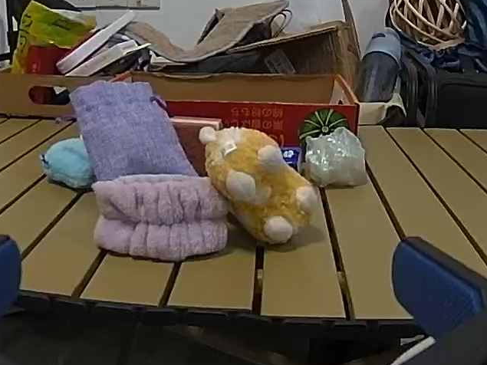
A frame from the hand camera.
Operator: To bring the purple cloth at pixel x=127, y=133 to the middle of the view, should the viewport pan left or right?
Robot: left
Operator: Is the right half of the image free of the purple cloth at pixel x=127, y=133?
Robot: yes
